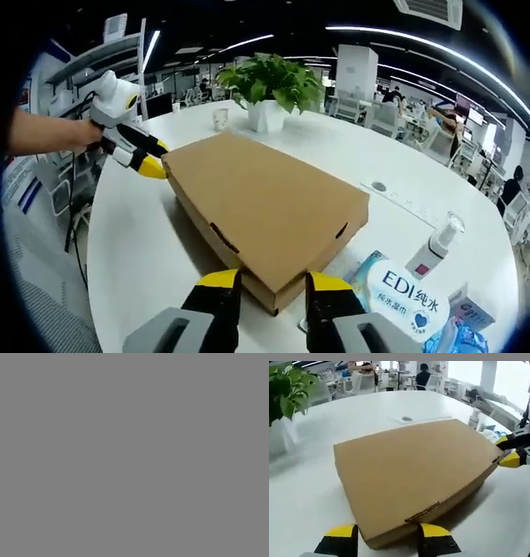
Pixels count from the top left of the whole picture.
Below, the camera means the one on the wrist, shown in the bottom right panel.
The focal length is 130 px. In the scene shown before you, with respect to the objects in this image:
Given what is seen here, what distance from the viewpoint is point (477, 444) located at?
0.682 ft

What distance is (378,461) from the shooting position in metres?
0.157

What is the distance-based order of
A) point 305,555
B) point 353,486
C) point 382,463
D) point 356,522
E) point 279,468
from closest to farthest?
point 305,555
point 356,522
point 353,486
point 382,463
point 279,468

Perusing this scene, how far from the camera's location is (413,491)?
0.128 meters

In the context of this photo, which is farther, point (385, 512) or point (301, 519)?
point (301, 519)

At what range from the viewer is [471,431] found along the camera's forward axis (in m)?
0.243

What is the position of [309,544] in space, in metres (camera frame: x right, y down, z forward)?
(-0.142, 0.138, 0.132)

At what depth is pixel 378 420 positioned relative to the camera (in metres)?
0.471

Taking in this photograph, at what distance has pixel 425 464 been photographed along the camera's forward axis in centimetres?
15.8

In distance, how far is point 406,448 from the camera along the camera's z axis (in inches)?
7.08

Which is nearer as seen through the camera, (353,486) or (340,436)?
(353,486)

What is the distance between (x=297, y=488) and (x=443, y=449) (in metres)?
0.305

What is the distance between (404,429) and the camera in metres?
0.221

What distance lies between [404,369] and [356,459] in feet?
13.472

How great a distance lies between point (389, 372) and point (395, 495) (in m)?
5.433

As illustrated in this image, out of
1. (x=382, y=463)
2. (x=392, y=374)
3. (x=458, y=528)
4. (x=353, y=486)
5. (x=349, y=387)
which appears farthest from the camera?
(x=392, y=374)

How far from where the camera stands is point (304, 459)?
286 millimetres

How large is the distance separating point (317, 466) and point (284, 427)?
0.196 meters

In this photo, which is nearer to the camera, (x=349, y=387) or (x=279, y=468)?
(x=279, y=468)

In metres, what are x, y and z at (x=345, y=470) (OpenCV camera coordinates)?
(-0.065, 0.013, 0.144)

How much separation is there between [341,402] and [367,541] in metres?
0.827

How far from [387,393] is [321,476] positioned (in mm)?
824

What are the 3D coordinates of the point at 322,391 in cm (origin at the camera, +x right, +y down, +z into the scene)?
(-140.3, -134.2, 186.8)
